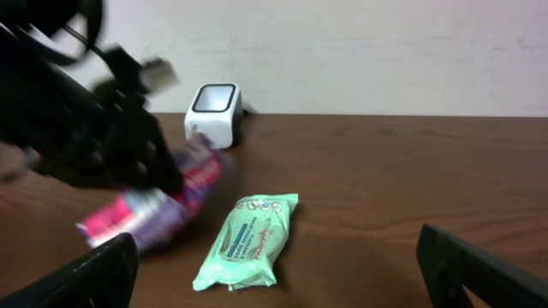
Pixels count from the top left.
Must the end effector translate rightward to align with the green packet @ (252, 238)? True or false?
False
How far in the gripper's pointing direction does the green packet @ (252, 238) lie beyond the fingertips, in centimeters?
Around 14.7 cm
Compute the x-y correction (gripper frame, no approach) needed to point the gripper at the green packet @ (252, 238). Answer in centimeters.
Left: 2.0 cm / down: 12.4 cm
